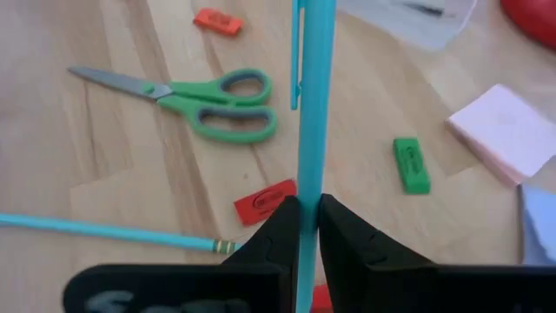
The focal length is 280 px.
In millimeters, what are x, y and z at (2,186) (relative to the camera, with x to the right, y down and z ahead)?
(-199, 21, 199)

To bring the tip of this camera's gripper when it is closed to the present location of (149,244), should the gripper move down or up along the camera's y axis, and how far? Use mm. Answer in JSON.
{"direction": "down", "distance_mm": 41}

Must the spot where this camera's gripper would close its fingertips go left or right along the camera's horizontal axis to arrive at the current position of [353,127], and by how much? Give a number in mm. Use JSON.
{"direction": "right", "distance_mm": 54}

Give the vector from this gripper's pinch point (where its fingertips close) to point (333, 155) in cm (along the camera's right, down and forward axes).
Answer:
(3.4, -2.1, 12.3)

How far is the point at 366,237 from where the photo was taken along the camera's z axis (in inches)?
2.75

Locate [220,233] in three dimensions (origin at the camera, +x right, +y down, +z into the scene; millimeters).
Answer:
(-42, 53, 197)

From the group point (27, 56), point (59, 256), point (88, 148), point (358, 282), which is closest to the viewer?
point (358, 282)

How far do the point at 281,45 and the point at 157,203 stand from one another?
189 millimetres

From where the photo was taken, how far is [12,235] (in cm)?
18.6

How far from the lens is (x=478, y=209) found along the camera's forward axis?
22.1cm

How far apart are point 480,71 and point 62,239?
1.306ft

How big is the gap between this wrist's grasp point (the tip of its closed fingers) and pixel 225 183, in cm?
11.7

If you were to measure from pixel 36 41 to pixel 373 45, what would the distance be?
328mm

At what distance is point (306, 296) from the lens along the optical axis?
0.381 ft

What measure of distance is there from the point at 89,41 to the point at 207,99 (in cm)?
13.8

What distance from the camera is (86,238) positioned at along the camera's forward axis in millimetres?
188

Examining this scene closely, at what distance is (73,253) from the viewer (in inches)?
7.24

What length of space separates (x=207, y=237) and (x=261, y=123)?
101mm

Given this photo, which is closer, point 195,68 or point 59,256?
point 59,256

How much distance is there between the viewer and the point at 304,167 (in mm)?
95

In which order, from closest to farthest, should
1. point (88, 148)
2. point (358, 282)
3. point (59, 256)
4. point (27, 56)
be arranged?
point (358, 282) < point (59, 256) < point (88, 148) < point (27, 56)

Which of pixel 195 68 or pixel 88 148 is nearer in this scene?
pixel 88 148

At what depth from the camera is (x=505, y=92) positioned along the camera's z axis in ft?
0.874

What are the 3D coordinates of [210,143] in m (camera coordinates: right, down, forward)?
(-0.056, -0.011, 0.227)

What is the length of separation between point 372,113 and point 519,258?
0.511 feet

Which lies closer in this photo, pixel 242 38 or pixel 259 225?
pixel 259 225

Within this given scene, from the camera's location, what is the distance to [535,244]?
19.8 cm
